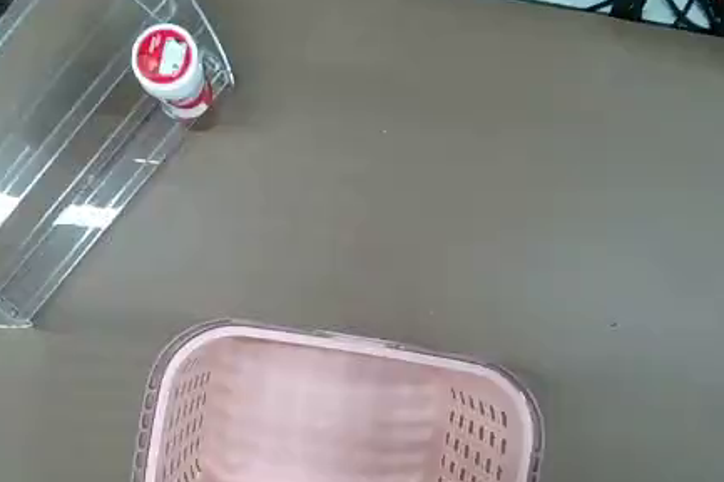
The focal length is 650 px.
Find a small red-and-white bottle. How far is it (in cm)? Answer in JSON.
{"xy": [166, 67], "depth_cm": 51.9}
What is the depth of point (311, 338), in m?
0.485
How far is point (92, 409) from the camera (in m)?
0.658
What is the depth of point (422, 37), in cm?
63.6
